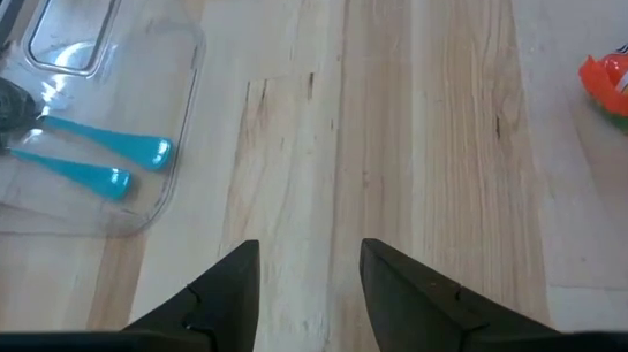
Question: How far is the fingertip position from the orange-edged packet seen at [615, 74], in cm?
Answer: ~12.2 cm

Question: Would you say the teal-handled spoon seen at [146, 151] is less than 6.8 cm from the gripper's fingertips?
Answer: No

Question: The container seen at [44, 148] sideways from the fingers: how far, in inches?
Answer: 6.8 in left

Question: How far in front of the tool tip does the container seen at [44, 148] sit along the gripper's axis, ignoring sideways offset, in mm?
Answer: ~149 mm

